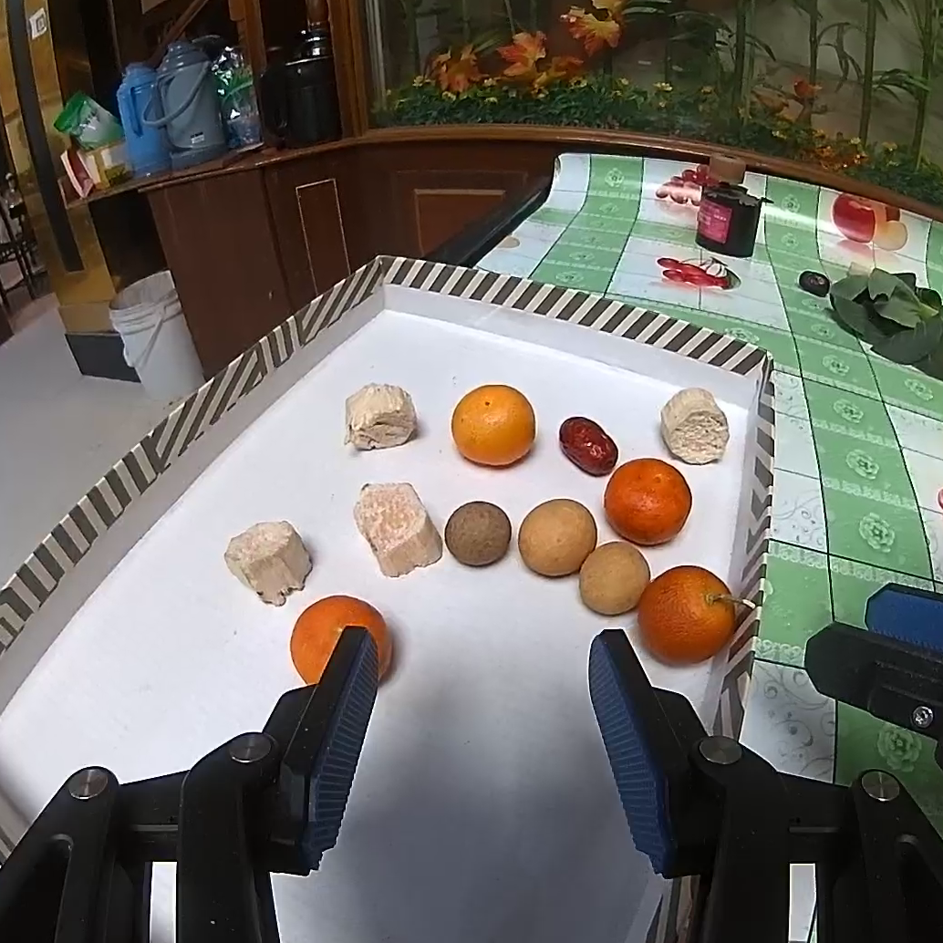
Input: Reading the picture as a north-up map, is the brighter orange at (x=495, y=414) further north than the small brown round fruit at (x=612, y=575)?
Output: yes
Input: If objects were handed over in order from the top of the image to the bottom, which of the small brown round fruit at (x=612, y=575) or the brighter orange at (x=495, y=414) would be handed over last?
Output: the small brown round fruit
